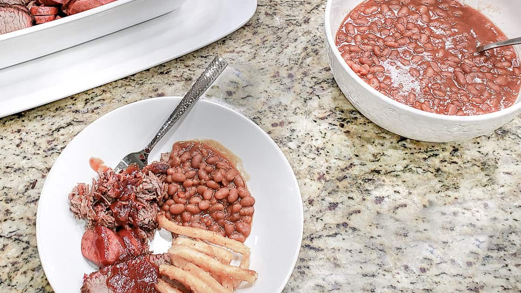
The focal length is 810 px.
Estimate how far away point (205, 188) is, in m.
0.719
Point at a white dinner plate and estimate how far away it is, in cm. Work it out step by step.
Location: (132, 137)
Opposite edges: (38, 213), (302, 220)
Apparent size = √((302 - 38)² + (220 - 213)²) = 264 px
True size ≈ 22.7 cm
Distance = focal length × true size / apparent size = 810 × 22.7 / 264 = 69.6 cm
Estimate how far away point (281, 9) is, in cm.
85.6
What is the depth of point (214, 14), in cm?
83.9
